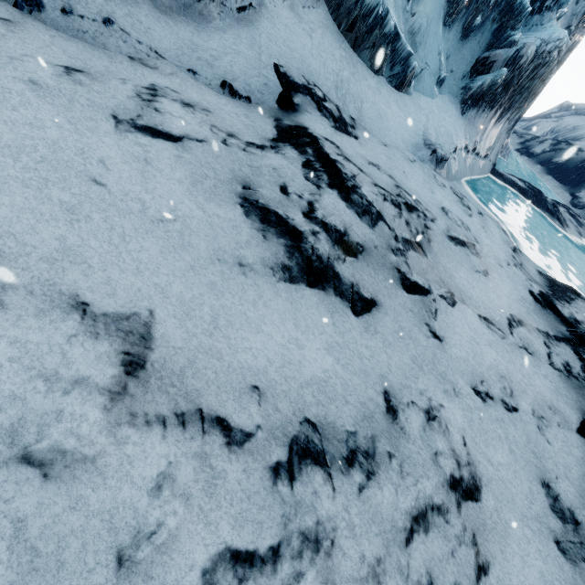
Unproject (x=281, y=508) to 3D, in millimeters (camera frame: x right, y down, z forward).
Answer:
(-89, 1839, 2488)

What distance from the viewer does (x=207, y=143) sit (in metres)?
4.91

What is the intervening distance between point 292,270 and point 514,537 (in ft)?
14.7

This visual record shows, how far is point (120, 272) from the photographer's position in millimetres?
3129

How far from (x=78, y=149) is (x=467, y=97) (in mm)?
16116

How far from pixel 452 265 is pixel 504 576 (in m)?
5.56

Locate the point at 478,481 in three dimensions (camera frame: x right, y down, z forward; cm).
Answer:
(243, 247, 383)

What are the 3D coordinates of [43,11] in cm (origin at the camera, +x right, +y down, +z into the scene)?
(-414, -468, 487)

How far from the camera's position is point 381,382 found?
13.2 feet

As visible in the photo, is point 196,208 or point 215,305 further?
point 196,208

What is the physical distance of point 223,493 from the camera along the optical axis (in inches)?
93.5

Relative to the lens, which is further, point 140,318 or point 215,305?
point 215,305

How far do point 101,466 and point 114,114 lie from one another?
15.3 ft

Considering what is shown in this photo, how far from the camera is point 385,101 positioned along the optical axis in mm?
10234

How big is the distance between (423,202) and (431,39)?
8528 millimetres

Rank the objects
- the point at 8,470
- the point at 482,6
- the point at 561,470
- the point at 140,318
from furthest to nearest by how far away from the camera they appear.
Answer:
the point at 482,6
the point at 561,470
the point at 140,318
the point at 8,470

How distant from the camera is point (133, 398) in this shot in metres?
2.49

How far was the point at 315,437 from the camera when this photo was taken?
309 cm

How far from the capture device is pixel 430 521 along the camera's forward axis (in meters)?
3.14

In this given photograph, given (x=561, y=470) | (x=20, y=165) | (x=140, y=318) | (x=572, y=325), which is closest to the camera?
(x=140, y=318)

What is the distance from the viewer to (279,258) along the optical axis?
171 inches

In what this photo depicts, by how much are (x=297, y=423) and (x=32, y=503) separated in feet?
6.92

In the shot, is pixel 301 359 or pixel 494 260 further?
pixel 494 260
